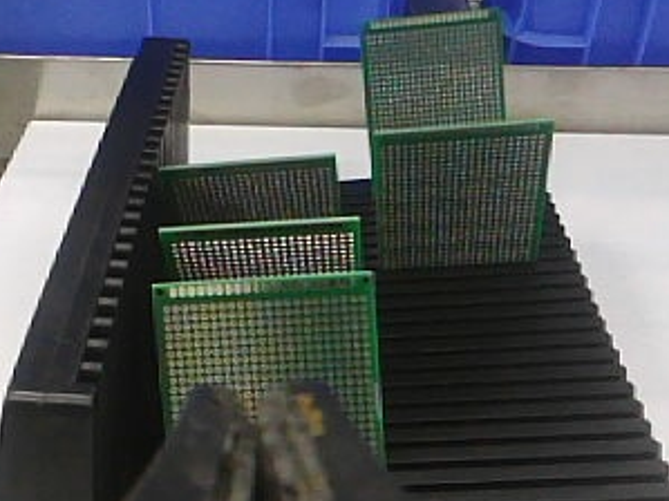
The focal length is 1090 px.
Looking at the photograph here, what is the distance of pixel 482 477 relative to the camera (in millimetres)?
323

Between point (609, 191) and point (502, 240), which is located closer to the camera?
point (502, 240)

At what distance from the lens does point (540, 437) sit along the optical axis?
1.110ft

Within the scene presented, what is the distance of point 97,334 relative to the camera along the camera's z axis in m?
0.274

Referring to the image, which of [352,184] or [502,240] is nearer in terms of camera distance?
[502,240]

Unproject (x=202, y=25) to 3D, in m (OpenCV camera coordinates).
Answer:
(-0.072, -0.122, 0.588)

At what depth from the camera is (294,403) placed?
11.5cm

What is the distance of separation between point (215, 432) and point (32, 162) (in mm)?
471

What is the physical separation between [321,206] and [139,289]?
0.090m

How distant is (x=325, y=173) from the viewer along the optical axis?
37.1cm

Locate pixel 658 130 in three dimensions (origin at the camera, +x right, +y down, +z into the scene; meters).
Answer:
(0.180, -0.067, 0.627)

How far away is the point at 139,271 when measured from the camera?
31.3cm

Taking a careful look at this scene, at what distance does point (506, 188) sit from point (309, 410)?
29.0cm

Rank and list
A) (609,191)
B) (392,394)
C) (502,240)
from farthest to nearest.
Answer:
(609,191) → (502,240) → (392,394)

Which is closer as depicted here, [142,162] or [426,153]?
[142,162]

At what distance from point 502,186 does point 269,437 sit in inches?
11.48

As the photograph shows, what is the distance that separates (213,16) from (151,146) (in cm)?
24.0

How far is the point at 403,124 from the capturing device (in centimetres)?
47.7

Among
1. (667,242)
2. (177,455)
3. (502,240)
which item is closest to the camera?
(177,455)

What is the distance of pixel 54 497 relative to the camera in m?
0.255

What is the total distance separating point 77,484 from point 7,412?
0.024 m

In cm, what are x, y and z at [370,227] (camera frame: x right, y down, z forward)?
(1.5, -1.0, 45.3)

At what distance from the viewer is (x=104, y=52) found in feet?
1.950
